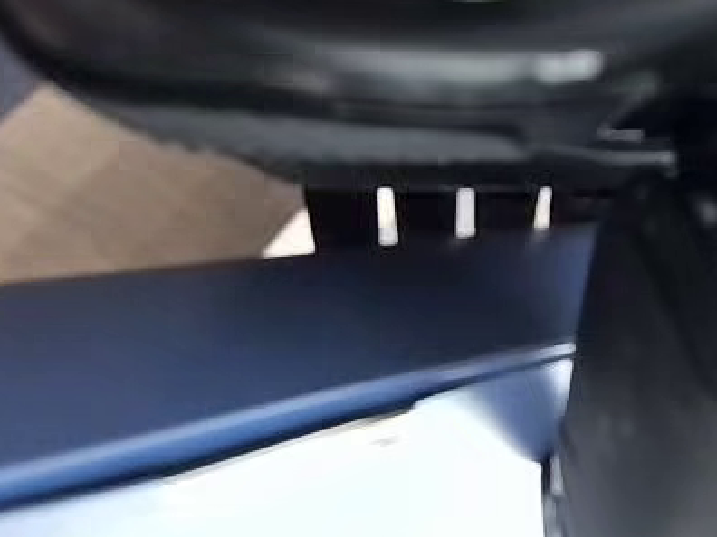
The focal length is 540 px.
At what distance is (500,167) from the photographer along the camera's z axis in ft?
0.21

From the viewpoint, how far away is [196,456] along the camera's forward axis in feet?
0.27

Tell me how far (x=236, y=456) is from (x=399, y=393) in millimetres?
25

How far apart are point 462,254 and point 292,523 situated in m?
0.05

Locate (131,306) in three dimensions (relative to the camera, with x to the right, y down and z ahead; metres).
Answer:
(-0.035, 0.006, 0.093)

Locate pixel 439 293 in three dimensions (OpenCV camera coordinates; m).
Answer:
(0.014, 0.005, 0.094)

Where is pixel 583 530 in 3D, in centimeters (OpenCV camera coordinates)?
(3.3, 3.9, 7.3)

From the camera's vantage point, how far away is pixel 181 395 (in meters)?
0.08

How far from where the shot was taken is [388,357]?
85mm

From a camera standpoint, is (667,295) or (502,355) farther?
(502,355)

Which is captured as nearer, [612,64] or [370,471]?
[612,64]

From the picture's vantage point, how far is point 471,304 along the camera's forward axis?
0.09m

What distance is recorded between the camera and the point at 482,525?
96 millimetres

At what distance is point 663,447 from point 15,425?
8.4cm

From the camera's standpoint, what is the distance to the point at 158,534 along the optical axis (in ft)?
0.27

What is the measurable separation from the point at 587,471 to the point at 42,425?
0.247 ft

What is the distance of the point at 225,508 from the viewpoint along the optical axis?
0.08 m

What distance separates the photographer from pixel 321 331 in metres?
0.09

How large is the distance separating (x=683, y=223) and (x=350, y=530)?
0.238 feet

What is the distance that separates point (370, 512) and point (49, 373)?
0.172 feet

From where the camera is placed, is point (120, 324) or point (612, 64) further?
point (120, 324)
